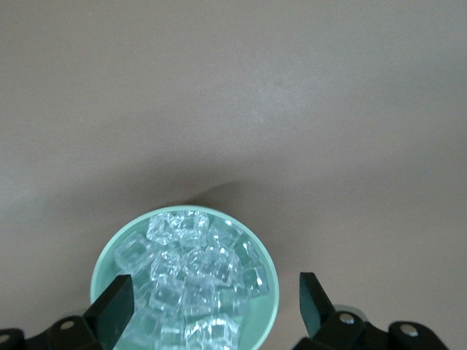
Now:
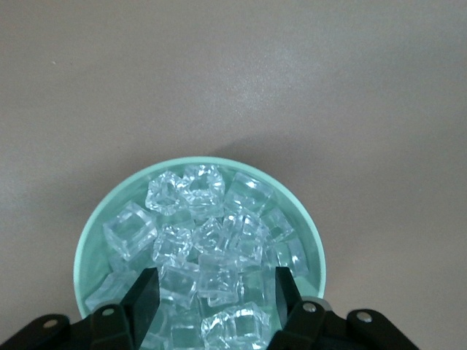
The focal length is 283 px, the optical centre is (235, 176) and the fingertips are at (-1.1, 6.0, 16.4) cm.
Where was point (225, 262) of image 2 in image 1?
[205, 282]
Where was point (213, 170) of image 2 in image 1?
[198, 213]
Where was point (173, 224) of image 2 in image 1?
[167, 250]
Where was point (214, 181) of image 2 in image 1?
[199, 221]
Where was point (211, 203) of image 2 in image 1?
[195, 238]
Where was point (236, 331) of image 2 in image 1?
[211, 336]
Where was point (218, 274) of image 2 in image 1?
[199, 292]
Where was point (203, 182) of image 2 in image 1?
[190, 222]
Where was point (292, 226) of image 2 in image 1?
[259, 256]
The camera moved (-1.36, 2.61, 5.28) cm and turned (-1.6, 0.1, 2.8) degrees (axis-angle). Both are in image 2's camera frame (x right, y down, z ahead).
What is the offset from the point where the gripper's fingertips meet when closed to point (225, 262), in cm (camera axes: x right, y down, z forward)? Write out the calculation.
In image 1: (205, 282)
Lens distortion: small
Corrected for the turn = (205, 282) rotated by (1.6, -0.1, -2.8) degrees = (210, 274)
Disparity in x = 210 - 225 = -15 px
Pixels from centre = 210 - 235 = -25 px
Depth = (focal length * move right - pixels from centre * move ahead) / disparity = (283 * (-1.36) - (-25) * 5.28) / (-15) = (-384.88 - (-132)) / (-15) = -252.88 / (-15) = 16.9 cm
Right of the camera = (x - centre x) * depth / focal length = (225 - 235) * 16.9 / 283 = -0.6 cm
Down from the camera = (y - centre y) * depth / focal length = (262 - 176) * 16.9 / 283 = 5.1 cm
From the fingertips = (right, down, depth) - fingertips = (-0.6, 5.1, 16.9) - (-1.1, 6.0, 16.4) = (0.5, -0.9, 0.5) cm
If I closed now, would that point be between the fingertips? maybe
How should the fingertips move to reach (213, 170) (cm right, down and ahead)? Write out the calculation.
In image 1: (198, 213)
Lens distortion: small
Corrected for the turn = (198, 213) rotated by (1.6, -0.1, -2.8) degrees = (199, 207)
Disparity in y = 207 - 170 = 37 px
Pixels from centre = 207 - 176 = 31 px
Depth = (focal length * move down - pixels from centre * move ahead) / disparity = (283 * 2.61 - 31 * 5.28) / 37 = (738.63 - 163.68) / 37 = 574.95 / 37 = 15.5 cm
Right of the camera = (x - centre x) * depth / focal length = (213 - 235) * 15.5 / 283 = -1.2 cm
Down from the camera = (y - centre y) * depth / focal length = (170 - 176) * 15.5 / 283 = -0.3 cm
From the fingertips = (right, down, depth) - fingertips = (-1.2, -0.3, 15.5) - (-1.1, 6.0, 16.4) = (-0.1, -6.3, -0.9) cm
If I closed now, would that point be between the fingertips? no
